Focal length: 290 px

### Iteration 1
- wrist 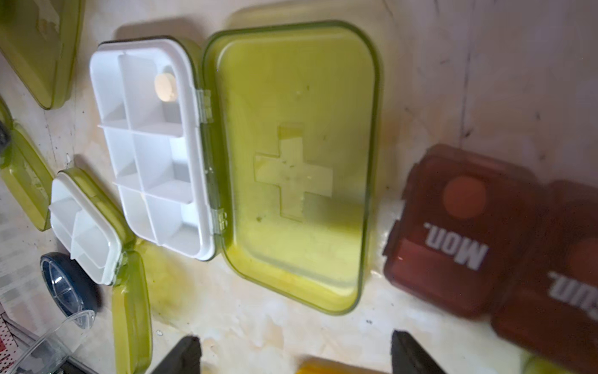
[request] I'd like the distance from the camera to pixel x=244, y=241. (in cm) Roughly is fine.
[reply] 14

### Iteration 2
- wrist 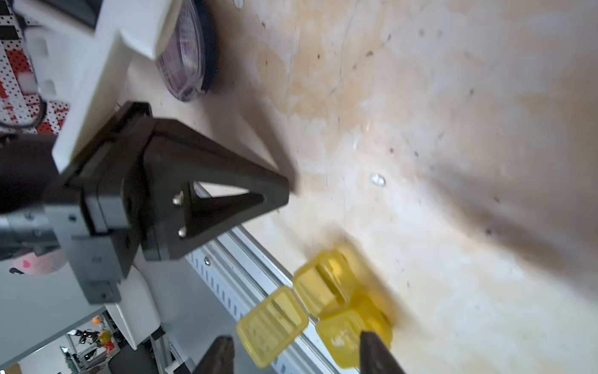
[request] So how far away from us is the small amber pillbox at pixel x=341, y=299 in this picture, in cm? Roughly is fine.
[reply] 16
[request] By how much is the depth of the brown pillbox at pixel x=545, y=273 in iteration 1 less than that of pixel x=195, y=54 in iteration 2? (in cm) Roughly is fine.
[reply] 12
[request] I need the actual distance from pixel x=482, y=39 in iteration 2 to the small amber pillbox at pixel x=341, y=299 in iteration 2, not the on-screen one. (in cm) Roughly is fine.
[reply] 13
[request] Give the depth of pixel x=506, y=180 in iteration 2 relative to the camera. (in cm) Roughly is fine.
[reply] 11
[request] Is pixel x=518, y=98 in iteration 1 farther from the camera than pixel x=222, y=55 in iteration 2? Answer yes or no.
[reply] No
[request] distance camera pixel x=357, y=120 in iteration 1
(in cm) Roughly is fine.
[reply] 10
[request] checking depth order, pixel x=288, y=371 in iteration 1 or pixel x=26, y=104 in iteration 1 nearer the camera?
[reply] pixel x=288, y=371 in iteration 1
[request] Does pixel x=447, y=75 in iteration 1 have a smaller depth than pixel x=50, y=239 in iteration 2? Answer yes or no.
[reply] Yes
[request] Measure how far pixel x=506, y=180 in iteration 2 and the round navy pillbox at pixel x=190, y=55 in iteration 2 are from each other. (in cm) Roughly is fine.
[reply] 18
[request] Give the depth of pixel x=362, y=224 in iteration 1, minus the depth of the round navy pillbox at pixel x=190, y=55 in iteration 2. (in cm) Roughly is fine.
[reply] -8
